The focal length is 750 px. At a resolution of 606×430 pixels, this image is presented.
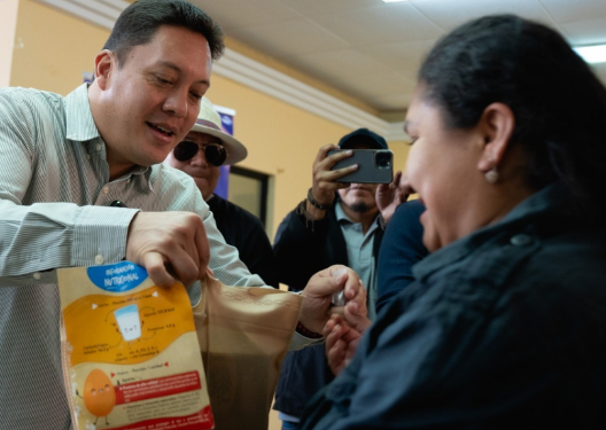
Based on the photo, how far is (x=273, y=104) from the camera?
619cm

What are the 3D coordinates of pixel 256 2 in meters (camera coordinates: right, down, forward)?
(-0.30, -1.38, 4.97)

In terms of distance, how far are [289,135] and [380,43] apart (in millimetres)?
1145

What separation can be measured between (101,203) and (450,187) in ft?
2.65

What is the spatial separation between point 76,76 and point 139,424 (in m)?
3.73

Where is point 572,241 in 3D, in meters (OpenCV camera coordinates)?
(0.27, 0.03, 0.77)

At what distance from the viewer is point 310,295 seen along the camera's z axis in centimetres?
136

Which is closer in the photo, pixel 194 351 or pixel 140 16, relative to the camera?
pixel 194 351

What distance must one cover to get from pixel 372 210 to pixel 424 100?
6.32 feet

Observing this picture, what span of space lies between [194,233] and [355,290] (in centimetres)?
40

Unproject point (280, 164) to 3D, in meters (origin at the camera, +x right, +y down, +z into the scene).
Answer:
(-0.19, -0.42, 6.27)

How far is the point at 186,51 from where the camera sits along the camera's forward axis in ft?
4.76

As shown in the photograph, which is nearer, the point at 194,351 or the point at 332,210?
the point at 194,351

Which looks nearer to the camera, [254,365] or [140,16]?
[254,365]

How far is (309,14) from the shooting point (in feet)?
16.9

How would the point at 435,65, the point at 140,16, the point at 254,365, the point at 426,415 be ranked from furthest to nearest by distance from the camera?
the point at 140,16, the point at 254,365, the point at 435,65, the point at 426,415

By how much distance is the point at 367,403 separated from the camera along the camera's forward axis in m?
0.73

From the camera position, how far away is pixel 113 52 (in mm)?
1495

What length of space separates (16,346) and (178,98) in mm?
545

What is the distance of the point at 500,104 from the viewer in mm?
839

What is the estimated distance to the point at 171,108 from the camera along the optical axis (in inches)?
56.8

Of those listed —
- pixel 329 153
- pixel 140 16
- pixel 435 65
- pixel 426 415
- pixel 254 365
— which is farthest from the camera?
pixel 329 153

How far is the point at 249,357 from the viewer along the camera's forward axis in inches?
45.5
